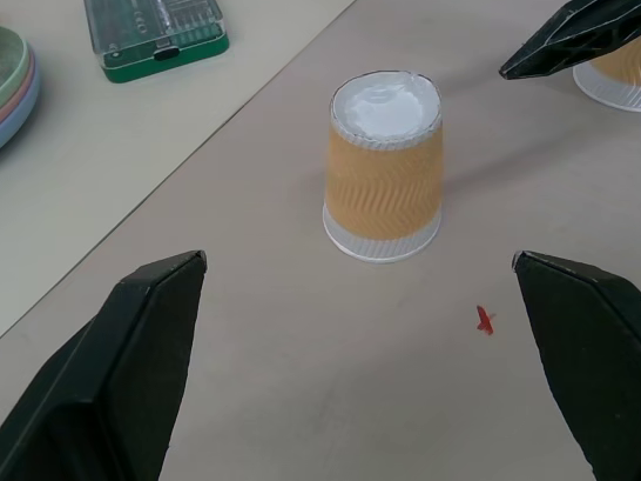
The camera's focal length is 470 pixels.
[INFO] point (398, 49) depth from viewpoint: 15.0 in
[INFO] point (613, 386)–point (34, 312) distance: 11.3 in
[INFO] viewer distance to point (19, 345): 10.0 in
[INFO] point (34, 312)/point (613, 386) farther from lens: point (34, 312)
